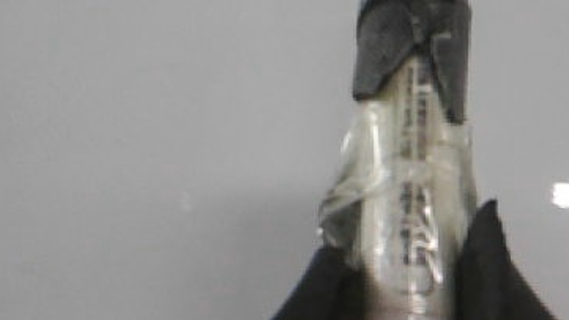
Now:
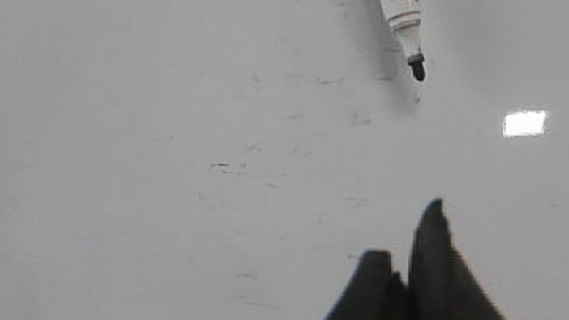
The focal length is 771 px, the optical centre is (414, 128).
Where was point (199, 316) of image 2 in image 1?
out of view
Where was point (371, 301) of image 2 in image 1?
on the gripper
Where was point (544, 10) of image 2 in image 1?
out of view
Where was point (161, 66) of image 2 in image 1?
out of view
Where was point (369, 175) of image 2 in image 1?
out of view
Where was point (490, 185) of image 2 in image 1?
out of view
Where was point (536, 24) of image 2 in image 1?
out of view
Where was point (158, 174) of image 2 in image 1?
out of view
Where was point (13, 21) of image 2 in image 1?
out of view
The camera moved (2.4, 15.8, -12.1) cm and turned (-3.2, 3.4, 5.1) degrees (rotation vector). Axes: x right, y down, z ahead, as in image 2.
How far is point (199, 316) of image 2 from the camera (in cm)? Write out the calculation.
In image 1: out of view, so can't triangulate
Estimated depth ~ 32.3 cm
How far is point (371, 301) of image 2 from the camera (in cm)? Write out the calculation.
In image 1: it moves with the camera, so can't triangulate
Estimated depth ~ 10.2 cm
